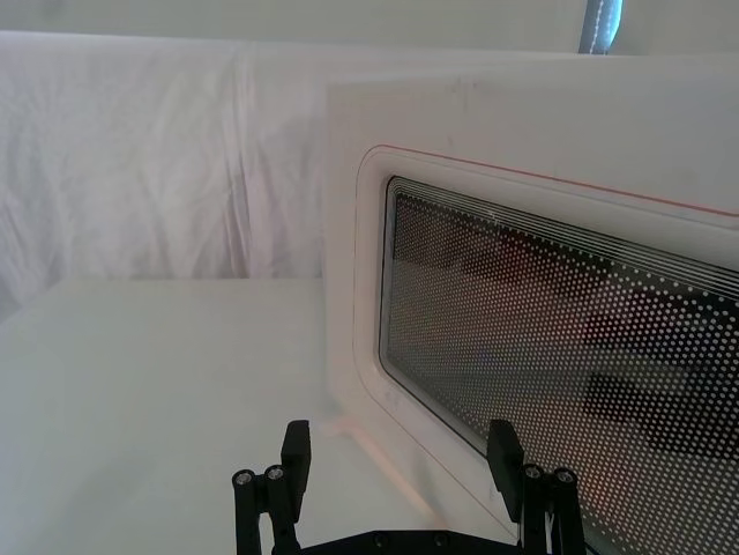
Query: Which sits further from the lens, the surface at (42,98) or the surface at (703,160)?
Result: The surface at (42,98).
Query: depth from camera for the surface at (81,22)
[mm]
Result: About 764 mm.
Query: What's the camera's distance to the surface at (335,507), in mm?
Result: About 295 mm.
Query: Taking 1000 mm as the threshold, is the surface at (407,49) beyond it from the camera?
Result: No.
